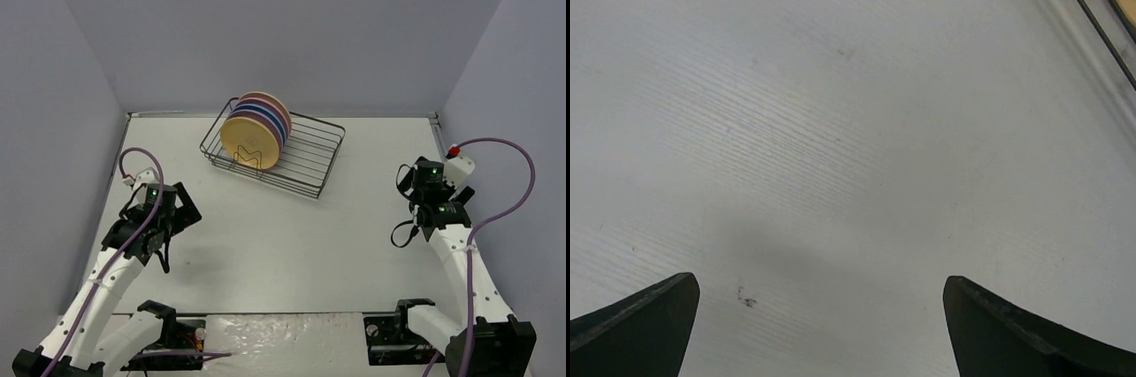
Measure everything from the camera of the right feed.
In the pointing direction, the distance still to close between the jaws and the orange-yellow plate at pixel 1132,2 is 246 millimetres.
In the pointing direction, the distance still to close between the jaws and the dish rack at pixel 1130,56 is 235 millimetres.
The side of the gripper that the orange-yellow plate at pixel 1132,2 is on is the right.
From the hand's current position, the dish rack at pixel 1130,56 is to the right.
